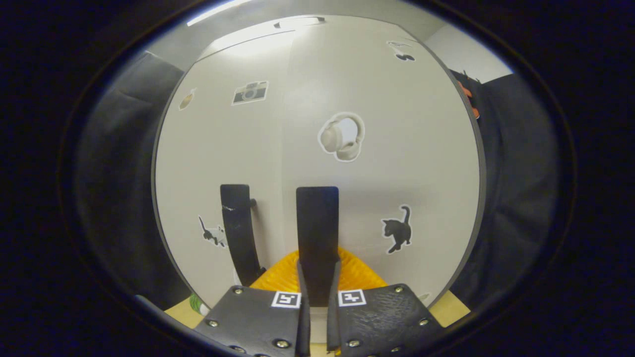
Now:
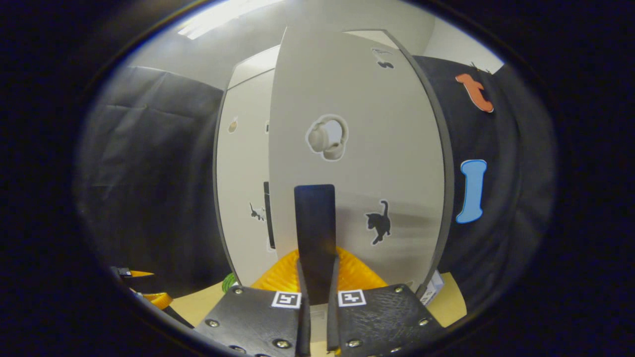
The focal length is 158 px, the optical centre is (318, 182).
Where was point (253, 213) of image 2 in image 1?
[206, 234]
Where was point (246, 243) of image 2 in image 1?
[203, 274]
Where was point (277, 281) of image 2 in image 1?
on the gripper
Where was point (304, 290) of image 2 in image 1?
on the gripper
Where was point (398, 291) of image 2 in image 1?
on the gripper
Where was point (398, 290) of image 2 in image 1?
on the gripper
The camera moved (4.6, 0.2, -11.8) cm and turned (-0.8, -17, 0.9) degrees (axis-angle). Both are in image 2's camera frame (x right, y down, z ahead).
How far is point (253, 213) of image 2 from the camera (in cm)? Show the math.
Same point in image 1: (206, 234)
Lens distortion: too large to triangulate
Estimated depth ≈ 31.8 cm
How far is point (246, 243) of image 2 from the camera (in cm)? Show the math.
Same point in image 1: (203, 274)
Lens distortion: too large to triangulate
Estimated depth ≈ 33.4 cm
